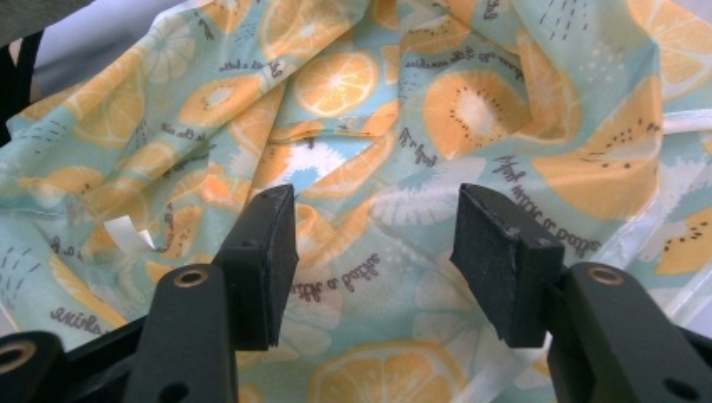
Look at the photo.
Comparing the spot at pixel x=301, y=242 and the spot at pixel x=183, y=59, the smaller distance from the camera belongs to the spot at pixel x=301, y=242.
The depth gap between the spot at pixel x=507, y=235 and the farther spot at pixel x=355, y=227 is 5.0 cm.
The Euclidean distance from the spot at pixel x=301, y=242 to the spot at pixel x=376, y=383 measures 4.9 cm.
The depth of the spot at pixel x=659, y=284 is 11.0 cm.
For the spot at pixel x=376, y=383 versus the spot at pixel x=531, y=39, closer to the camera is the spot at pixel x=376, y=383.
